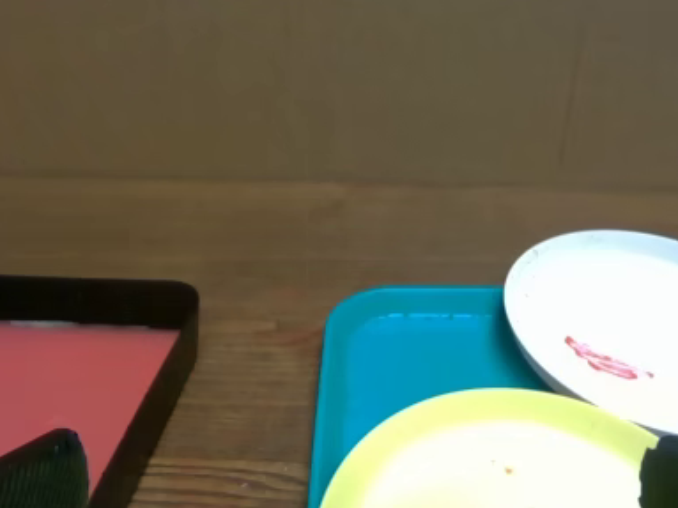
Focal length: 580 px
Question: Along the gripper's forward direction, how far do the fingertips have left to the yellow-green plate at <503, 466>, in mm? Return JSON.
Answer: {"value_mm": 143}

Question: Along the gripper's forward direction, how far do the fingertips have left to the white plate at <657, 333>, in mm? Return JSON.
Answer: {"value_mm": 244}

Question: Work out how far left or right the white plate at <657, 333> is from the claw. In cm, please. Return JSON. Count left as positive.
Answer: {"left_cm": -19.1}

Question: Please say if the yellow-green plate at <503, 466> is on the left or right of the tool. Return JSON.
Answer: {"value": "right"}

